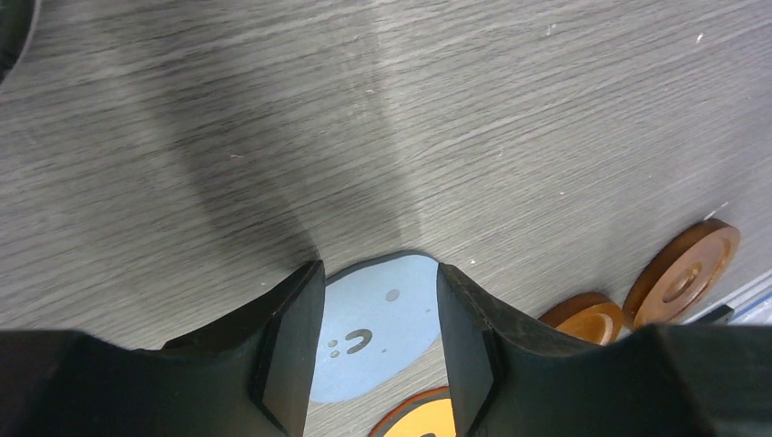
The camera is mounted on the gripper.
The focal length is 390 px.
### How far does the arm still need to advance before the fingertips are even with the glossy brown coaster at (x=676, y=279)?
Still 0.070 meters.

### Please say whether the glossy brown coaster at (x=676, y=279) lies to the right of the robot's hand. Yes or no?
yes

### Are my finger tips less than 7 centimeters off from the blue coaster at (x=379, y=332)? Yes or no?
yes

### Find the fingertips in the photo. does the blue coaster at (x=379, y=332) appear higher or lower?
In the photo, the blue coaster at (x=379, y=332) appears lower than the fingertips.

